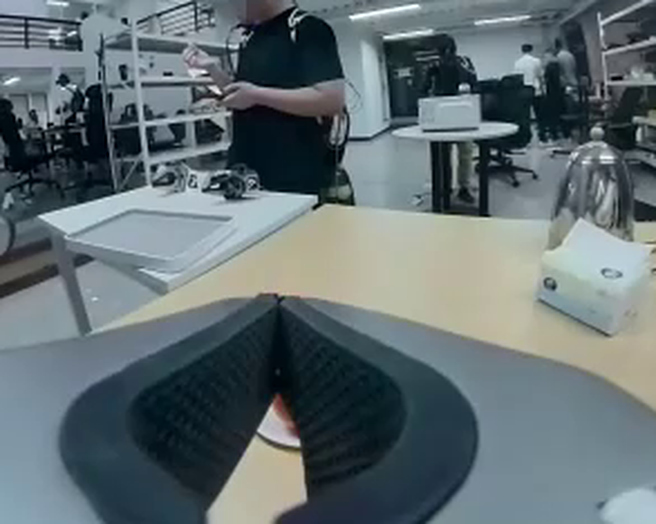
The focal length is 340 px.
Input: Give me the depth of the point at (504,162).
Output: Maybe 375.7 cm.
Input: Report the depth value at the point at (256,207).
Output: Roughly 101.9 cm from the viewpoint.
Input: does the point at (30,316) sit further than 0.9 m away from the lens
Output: Yep.
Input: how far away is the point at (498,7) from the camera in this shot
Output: About 397.3 cm.
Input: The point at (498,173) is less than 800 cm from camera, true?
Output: Yep.
